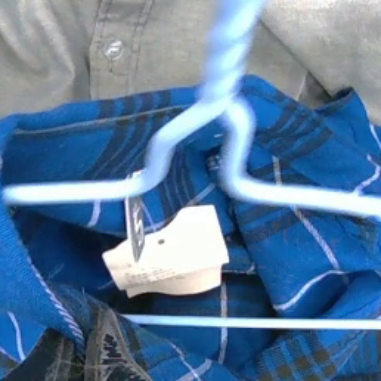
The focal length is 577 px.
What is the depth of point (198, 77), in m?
0.354
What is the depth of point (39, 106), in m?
0.328
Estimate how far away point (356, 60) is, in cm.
32.5
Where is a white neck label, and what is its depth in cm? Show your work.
Position in the image: (167, 256)
Opposite edges: (119, 288), (223, 236)
Apparent size = √((223 - 119)² + (288 - 236)²) = 116 px
Real size ≈ 4.8 cm
Distance from the camera = focal length · real size / apparent size = 577 · 4.8 / 116 = 23.9 cm
